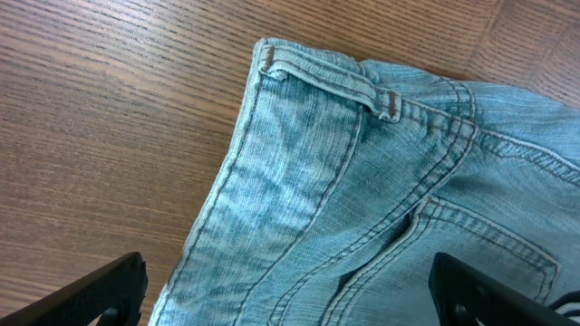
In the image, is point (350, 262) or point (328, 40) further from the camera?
point (350, 262)

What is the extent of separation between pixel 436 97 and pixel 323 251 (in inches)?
3.54

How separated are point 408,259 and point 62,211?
7.37 inches

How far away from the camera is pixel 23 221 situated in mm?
154

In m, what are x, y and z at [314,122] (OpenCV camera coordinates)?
(0.009, -0.016, 0.116)

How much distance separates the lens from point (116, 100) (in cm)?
13.8

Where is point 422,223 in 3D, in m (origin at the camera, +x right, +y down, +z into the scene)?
(0.067, 0.030, 0.149)

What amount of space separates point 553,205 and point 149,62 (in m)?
0.220

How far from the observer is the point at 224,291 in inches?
5.86

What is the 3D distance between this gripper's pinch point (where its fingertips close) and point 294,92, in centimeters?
6.3

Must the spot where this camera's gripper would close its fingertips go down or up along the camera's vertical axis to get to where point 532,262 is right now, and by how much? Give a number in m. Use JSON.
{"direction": "down", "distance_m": 0.024}

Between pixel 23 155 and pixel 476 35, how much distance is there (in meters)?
0.228

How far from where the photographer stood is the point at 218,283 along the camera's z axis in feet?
0.480

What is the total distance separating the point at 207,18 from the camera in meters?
0.129

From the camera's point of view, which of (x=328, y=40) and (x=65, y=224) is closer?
(x=328, y=40)

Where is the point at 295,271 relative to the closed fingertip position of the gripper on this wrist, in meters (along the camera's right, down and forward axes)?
(0.003, 0.022, 0.057)

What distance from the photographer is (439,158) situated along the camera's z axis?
13.5cm

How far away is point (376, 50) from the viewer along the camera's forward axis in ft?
0.457

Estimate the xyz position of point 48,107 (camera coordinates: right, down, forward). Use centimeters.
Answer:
(-11.4, -2.6, 13.6)

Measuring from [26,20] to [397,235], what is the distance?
0.196 metres

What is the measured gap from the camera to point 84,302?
0.223 feet

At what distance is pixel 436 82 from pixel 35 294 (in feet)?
0.822

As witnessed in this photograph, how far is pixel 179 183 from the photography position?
0.507 feet

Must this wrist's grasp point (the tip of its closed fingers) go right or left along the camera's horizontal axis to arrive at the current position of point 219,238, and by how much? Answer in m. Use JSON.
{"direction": "left", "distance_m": 0.032}
